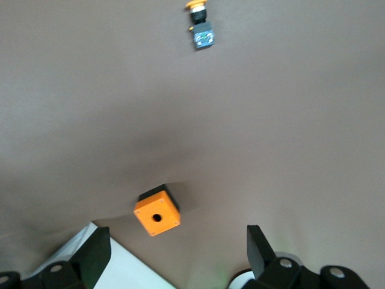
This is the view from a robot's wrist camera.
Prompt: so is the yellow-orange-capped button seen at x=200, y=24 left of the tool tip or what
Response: no

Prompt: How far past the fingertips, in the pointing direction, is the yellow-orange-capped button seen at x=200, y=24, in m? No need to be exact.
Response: The yellow-orange-capped button seen at x=200, y=24 is 0.27 m ahead.

